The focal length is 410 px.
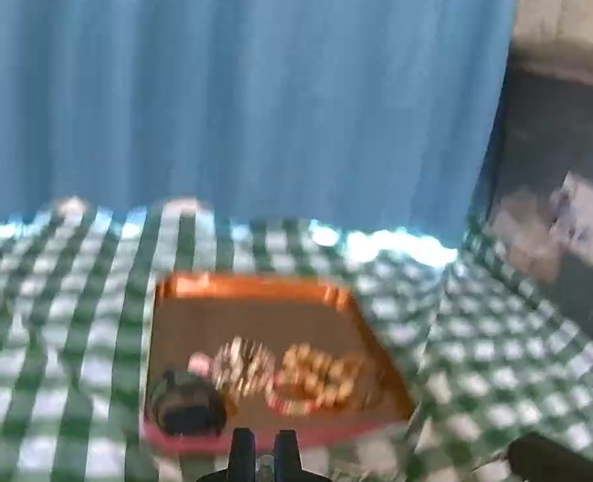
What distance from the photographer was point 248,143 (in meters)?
0.61

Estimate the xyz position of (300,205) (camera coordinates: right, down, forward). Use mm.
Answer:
(6, -59, 682)

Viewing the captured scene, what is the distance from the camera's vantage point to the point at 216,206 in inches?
27.05

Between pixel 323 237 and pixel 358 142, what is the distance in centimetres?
17.0

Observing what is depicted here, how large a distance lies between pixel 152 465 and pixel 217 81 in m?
0.55

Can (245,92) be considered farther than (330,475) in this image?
Yes

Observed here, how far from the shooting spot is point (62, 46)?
523mm

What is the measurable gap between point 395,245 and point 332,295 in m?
0.27

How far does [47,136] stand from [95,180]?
0.12 metres

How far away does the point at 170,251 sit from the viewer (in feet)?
1.88

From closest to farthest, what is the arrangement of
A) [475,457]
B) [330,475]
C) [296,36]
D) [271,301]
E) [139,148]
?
[330,475] < [475,457] < [271,301] < [296,36] < [139,148]

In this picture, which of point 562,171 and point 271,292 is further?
point 562,171

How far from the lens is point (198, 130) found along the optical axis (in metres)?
0.65

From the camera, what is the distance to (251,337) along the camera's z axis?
0.43 m

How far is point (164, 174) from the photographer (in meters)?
0.67

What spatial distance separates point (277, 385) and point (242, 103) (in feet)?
1.37

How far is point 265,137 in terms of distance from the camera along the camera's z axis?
0.62m

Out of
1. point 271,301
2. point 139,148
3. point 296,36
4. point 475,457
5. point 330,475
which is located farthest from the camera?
point 139,148

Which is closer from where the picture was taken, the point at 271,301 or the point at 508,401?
the point at 508,401

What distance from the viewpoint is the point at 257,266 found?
58.0 cm

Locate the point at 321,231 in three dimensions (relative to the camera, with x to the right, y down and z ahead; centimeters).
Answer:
(4.2, -1.6, 69.9)

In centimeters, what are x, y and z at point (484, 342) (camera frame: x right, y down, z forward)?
(26.0, 12.6, 50.2)

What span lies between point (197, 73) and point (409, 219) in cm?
44.2
